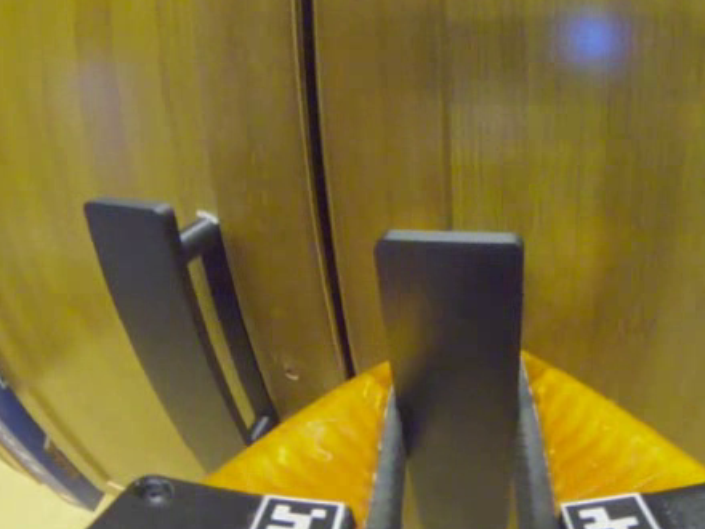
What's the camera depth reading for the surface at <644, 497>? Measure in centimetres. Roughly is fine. That's 7 centimeters.
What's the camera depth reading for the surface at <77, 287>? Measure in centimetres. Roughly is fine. That's 21 centimeters.
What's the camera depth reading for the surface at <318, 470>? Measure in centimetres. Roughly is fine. That's 10 centimeters.
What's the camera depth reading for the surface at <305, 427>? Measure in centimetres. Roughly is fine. That's 12 centimeters.
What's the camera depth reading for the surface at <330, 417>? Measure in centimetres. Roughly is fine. That's 13 centimeters.
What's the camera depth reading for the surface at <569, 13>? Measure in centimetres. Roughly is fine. That's 10 centimeters.
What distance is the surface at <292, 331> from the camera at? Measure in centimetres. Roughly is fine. Roughly 18 centimeters from the viewpoint.
